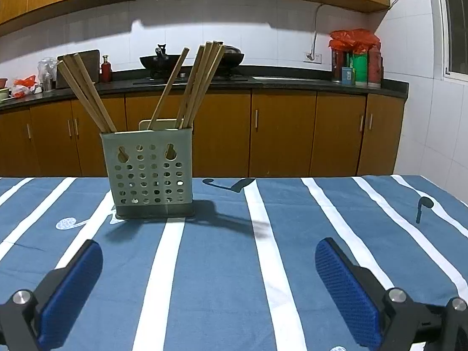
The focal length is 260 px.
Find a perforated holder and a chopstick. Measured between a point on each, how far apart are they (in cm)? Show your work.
Perforated holder: pixel (149, 164), depth ≈ 37.2 cm
Chopstick: pixel (200, 50), depth ≈ 28.5 cm
Gap across the image ≈ 15.5 cm
Depth gap = 37.2 - 28.5 = 8.7 cm
Total distance = sqrt(gap across the image^2 + depth gap^2) = sqrt(15.5^2 + 8.7^2) = 17.8 cm
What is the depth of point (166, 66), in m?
1.605
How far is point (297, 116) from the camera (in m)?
1.531
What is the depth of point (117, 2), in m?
1.708
